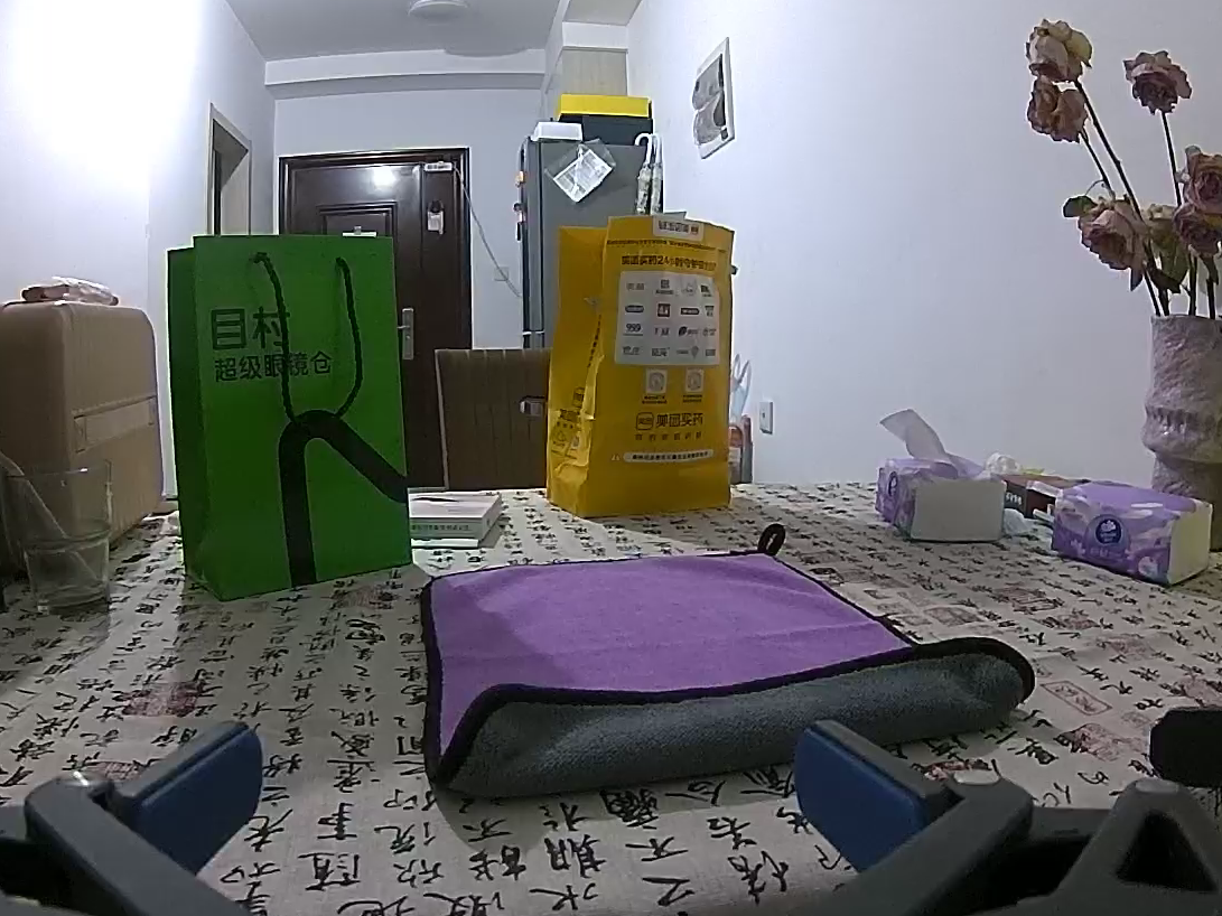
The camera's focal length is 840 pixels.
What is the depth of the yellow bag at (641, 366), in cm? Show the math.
Real span ≈ 19.0 cm
Edge pixels: (551, 365), (726, 368)
Span in the image = √((726 - 551)² + (368 - 365)²) = 175 px
Depth = focal length × real span / span in the image = 840 × 19.0 / 175 = 91.2 cm
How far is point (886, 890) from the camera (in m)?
0.069
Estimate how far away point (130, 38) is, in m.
2.571
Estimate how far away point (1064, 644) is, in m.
0.460
